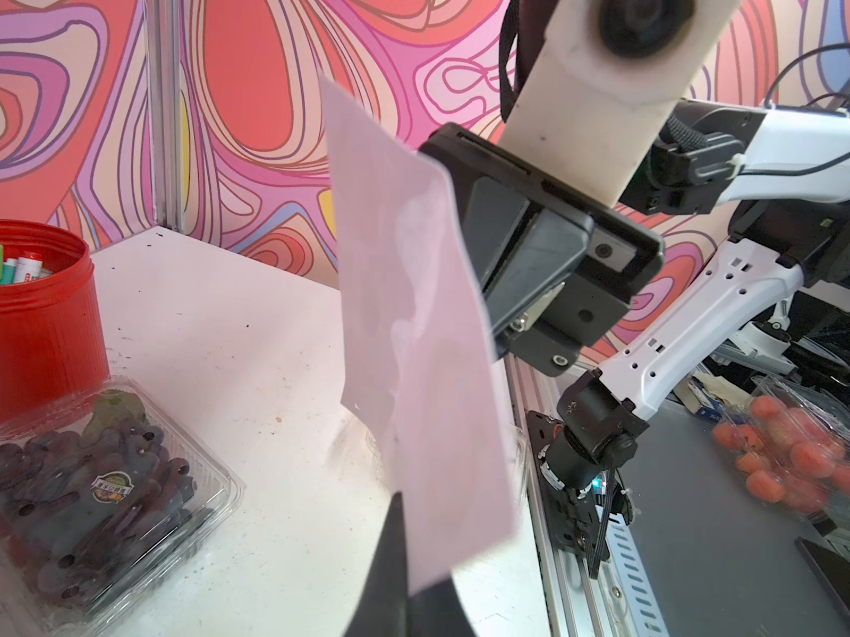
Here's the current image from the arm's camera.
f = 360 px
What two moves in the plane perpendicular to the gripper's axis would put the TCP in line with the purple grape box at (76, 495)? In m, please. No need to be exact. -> 0.23 m to the left, 0.13 m down.
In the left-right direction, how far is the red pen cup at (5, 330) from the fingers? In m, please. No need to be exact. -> 0.32 m to the left.
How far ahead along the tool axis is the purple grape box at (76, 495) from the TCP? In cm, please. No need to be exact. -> 11 cm.
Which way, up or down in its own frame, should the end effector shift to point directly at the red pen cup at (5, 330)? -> Down.
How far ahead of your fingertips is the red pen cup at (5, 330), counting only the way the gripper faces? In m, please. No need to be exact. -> 0.18 m.
